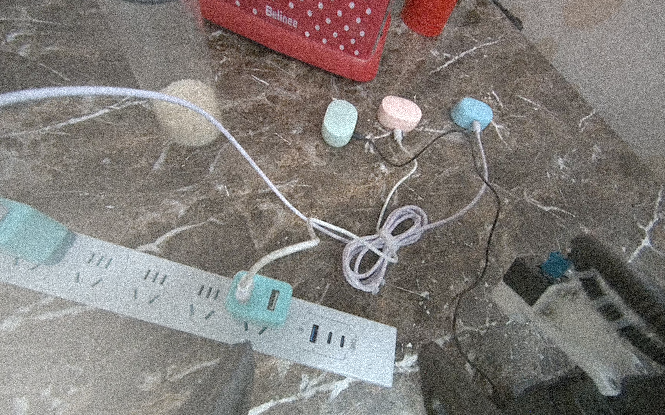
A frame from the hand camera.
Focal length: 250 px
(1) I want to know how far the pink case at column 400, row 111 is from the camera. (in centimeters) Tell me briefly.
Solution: Around 35 cm.
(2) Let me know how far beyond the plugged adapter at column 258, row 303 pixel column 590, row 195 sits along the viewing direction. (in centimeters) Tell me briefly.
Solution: The gap is 24 cm.
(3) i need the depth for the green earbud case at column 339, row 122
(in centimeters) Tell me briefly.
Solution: Somewhere near 31 cm.
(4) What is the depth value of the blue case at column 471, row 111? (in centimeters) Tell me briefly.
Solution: It's 38 cm away.
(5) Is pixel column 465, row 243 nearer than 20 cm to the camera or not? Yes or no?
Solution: No
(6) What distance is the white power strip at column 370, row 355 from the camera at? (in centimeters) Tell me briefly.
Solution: Depth: 20 cm.
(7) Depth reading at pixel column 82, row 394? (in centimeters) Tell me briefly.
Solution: The camera is 18 cm from pixel column 82, row 394.
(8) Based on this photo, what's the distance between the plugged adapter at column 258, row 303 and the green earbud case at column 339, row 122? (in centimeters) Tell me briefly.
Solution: Around 22 cm.
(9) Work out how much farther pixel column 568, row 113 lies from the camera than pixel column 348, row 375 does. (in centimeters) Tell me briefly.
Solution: Approximately 30 cm.
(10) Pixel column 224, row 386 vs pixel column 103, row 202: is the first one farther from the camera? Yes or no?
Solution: No
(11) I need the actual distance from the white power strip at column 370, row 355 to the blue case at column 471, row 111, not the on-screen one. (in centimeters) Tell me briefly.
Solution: Roughly 35 cm.
